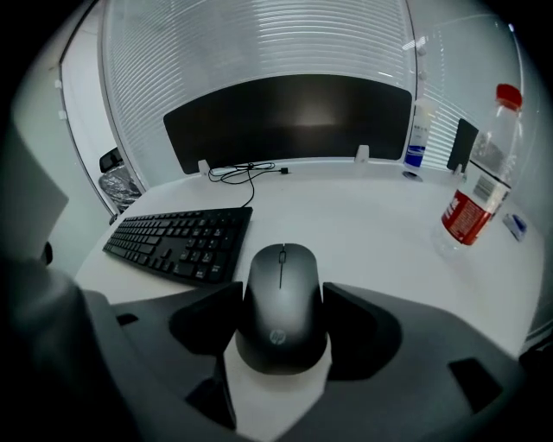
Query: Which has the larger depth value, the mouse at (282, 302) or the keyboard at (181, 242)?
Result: keyboard
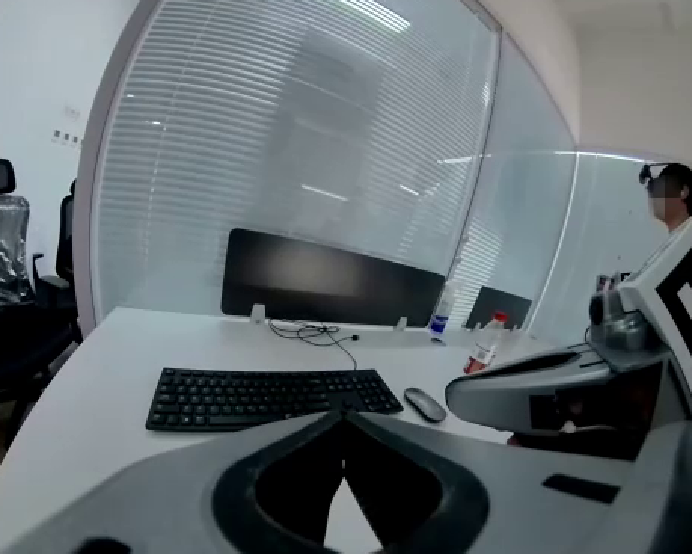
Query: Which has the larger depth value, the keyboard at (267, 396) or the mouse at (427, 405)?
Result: mouse
